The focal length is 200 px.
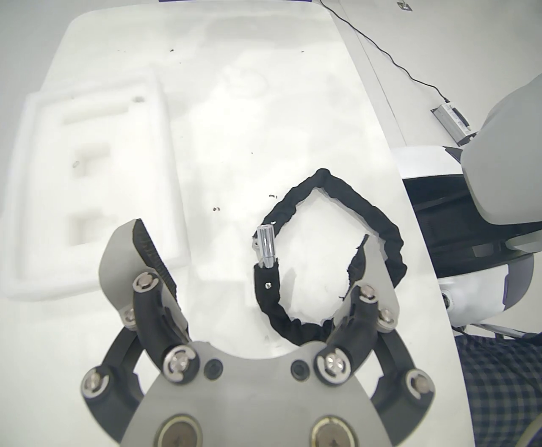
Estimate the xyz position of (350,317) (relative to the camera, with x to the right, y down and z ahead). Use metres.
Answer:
(0.035, 0.034, 0.076)

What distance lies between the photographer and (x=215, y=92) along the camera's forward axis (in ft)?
1.126

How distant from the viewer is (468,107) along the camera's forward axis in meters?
1.276

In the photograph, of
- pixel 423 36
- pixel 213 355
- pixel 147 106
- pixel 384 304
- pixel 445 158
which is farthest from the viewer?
pixel 423 36

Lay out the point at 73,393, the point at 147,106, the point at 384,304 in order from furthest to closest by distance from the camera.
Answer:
the point at 147,106 → the point at 73,393 → the point at 384,304

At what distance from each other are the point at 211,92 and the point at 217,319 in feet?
1.175

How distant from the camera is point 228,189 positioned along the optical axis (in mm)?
286

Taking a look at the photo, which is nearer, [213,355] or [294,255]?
[213,355]

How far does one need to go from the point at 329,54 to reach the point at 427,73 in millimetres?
1606

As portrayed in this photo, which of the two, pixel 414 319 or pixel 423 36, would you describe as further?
pixel 423 36

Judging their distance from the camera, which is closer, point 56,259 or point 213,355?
point 213,355

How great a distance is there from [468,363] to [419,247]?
25.2cm

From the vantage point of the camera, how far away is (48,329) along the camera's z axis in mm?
207

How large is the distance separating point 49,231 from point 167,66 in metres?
0.339

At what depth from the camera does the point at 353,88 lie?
0.369 metres

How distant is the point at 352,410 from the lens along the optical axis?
0.160 feet

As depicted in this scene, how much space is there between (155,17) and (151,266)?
59.2cm

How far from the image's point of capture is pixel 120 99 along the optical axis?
29.0 centimetres

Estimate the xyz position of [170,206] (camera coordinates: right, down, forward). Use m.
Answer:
(-0.105, -0.024, 0.238)

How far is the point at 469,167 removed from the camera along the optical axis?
30.5cm

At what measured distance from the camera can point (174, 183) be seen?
267mm

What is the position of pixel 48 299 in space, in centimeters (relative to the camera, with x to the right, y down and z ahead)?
(-24.2, 8.4, 21.5)

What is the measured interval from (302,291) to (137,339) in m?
0.201
